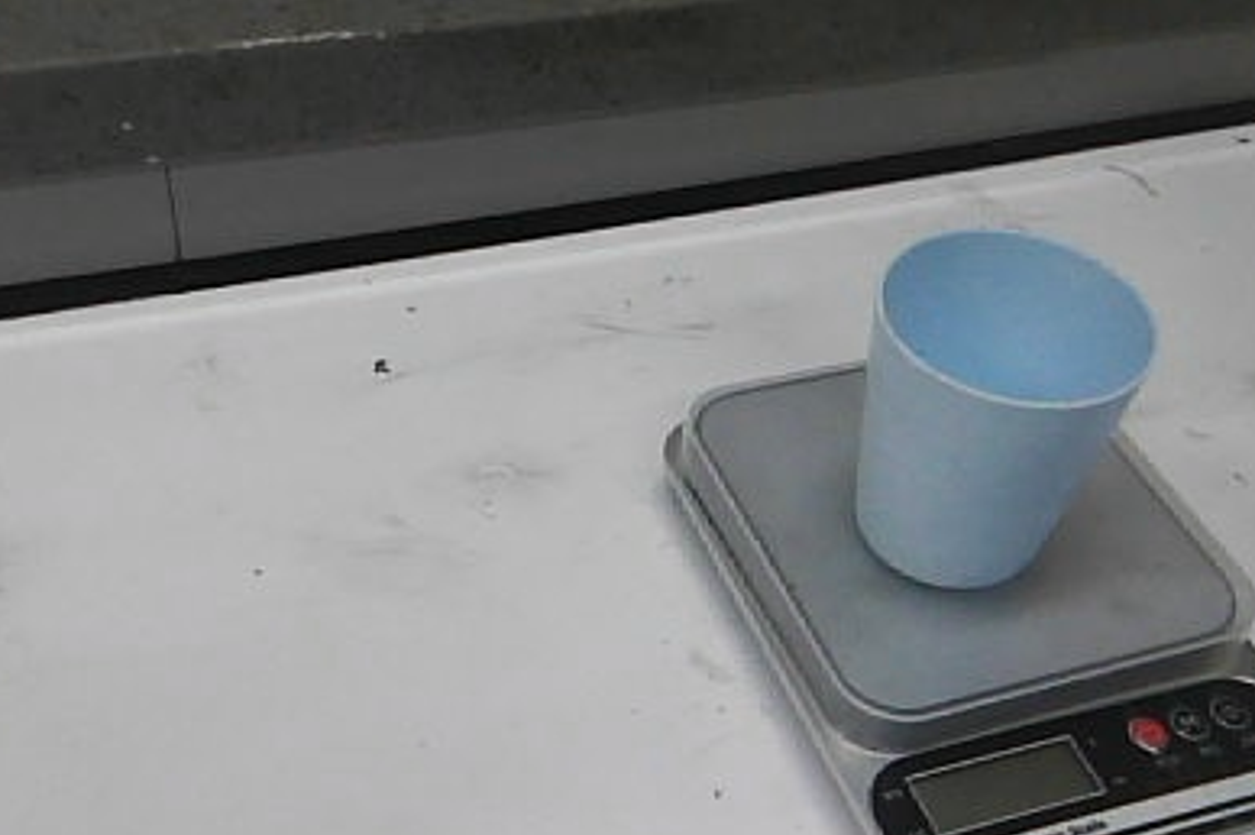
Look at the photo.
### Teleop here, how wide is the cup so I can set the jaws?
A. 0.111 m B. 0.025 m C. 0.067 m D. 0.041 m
C

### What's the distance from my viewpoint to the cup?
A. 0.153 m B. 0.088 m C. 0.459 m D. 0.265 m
C

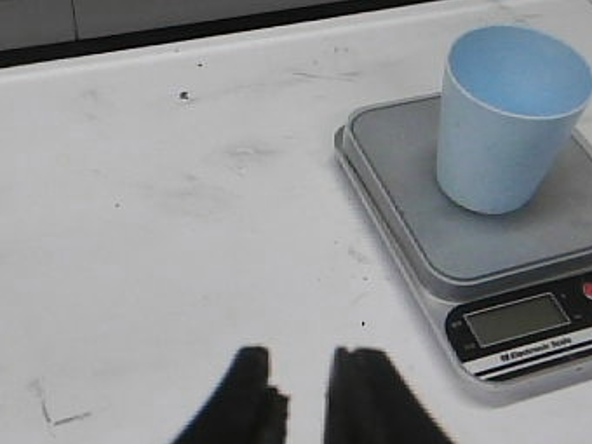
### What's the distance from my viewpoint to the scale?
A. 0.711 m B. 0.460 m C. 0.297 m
B

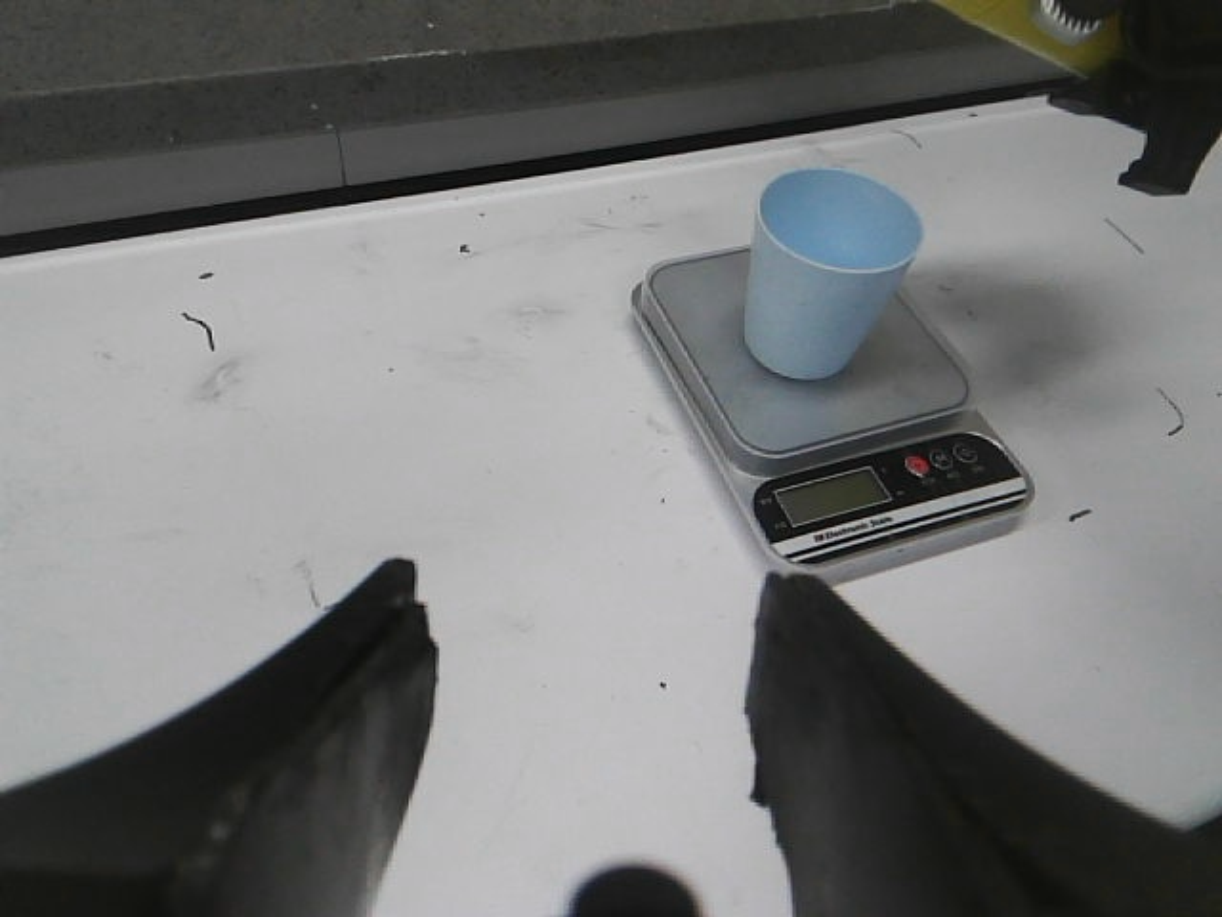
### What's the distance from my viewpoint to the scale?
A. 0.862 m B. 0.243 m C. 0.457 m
C

